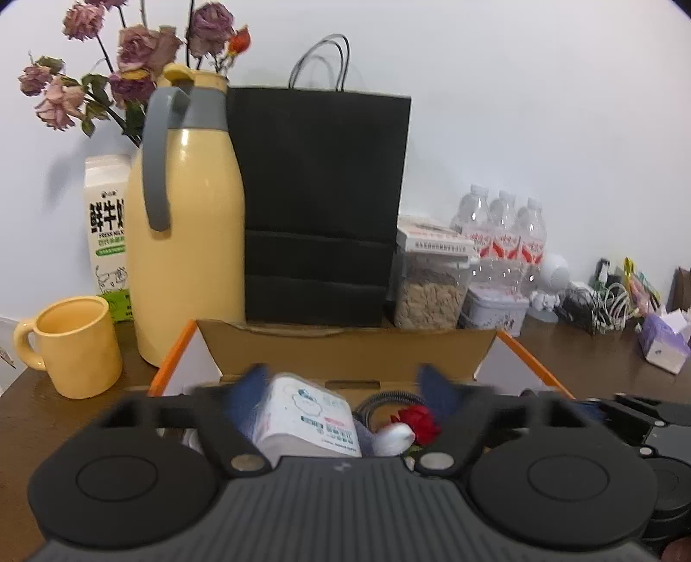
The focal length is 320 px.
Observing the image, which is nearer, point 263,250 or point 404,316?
point 263,250

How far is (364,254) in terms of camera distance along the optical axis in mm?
432

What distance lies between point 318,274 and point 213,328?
0.185m

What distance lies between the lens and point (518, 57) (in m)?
0.433

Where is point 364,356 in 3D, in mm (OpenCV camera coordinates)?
(22, 68, 323)

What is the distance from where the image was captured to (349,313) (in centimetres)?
45.9

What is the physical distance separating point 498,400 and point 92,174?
473 mm

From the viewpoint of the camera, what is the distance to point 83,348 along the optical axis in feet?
0.751

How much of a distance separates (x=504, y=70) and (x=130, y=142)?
69.9 centimetres

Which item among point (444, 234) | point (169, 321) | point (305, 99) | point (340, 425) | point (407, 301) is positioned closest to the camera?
point (340, 425)

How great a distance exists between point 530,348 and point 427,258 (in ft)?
0.768

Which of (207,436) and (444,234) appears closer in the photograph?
(207,436)

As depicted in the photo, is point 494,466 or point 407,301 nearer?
point 494,466

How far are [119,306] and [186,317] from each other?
0.178 meters

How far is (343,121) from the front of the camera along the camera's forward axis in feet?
1.235

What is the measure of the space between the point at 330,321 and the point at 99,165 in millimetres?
402

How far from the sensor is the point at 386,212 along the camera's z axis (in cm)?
41.3

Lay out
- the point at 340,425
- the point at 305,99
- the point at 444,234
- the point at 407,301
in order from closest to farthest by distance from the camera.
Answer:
1. the point at 340,425
2. the point at 305,99
3. the point at 444,234
4. the point at 407,301

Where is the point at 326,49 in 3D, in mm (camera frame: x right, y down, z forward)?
(-28, -393, 424)

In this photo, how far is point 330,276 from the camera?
1.453 feet

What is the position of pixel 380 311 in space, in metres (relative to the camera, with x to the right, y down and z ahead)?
(0.054, 0.032, 0.461)

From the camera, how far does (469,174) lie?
520mm

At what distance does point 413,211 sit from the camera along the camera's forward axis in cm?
54.0
